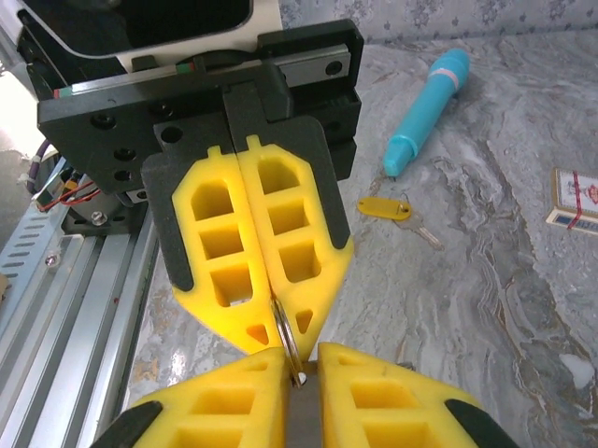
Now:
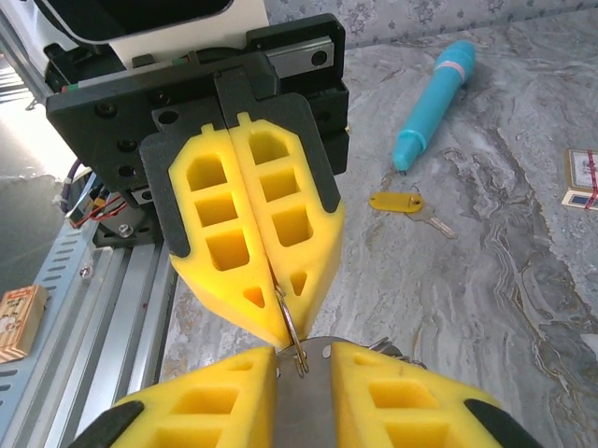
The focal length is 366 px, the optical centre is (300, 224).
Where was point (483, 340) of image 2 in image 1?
[466, 355]
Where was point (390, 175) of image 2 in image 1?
[379, 180]
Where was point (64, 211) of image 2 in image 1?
[30, 191]
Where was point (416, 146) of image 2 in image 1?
[407, 152]
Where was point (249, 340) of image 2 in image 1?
[226, 344]
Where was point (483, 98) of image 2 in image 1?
[474, 109]
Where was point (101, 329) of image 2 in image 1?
[66, 324]
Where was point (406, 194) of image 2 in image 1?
[396, 201]
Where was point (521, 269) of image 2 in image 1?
[505, 285]
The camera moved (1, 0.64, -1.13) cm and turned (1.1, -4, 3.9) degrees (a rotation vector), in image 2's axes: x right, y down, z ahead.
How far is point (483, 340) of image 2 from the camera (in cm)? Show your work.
Same point in image 1: (466, 355)
Lens distortion: small
Without the rotation = (466, 355) rotated by (-1.1, 4, -3.9) degrees = (508, 355)
Shift in x = 508 - 483 = 25 px
Pixels from centre = 508 - 300 = 208 px
Depth = (focal length * move right - pixels from centre * move ahead) / shift = (366 * 1 - 208 * (-1.13)) / 25 = (366 - (-235.04)) / 25 = 601.04 / 25 = 24.0 cm
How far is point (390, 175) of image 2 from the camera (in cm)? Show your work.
Same point in image 1: (379, 180)
Lens distortion: small
Without the rotation = (379, 180) rotated by (-1.1, 4, -3.9) degrees = (403, 180)
Shift in x = 403 - 390 = 13 px
Pixels from centre = 403 - 300 = 103 px
Depth = (focal length * move right - pixels from centre * move ahead) / shift = (366 * 1 - 103 * (-1.13)) / 13 = (366 - (-116.39)) / 13 = 482.39 / 13 = 37.1 cm
